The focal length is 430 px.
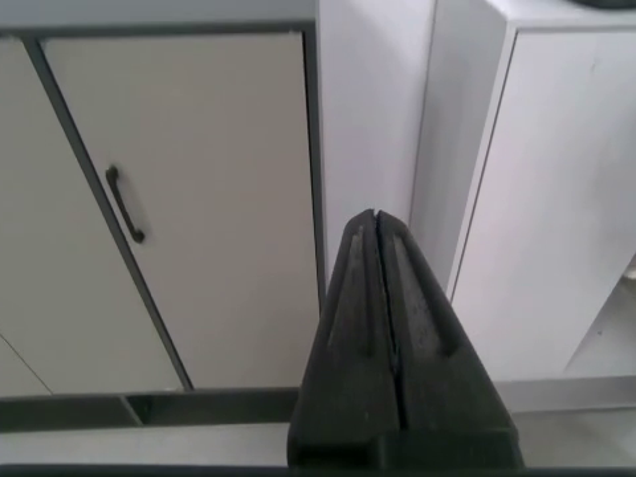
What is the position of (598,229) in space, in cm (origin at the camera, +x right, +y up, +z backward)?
(38.6, 1.2, -57.1)

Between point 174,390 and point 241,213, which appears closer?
point 241,213

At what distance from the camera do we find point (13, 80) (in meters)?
0.445

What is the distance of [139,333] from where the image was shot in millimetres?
704

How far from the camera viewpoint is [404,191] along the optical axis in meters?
0.820

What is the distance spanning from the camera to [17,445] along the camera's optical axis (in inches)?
35.69

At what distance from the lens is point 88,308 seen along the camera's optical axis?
66.1 cm

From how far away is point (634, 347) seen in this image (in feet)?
2.804

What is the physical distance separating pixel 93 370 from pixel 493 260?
692mm

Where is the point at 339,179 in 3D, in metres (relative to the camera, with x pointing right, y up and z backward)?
(0.041, 0.107, -0.790)

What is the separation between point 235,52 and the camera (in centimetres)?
41.9

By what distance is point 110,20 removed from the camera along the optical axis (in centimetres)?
42.6

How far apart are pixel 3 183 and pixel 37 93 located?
13.6cm

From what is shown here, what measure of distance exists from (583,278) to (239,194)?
529 mm

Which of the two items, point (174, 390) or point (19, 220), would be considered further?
point (174, 390)

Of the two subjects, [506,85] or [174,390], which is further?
[174,390]

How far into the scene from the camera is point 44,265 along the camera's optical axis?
0.605 metres

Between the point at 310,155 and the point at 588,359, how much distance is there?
0.742m

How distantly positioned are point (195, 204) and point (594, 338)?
2.780 feet

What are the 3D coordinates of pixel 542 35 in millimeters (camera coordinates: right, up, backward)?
(212, 192, -396)

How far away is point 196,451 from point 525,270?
2.379 feet
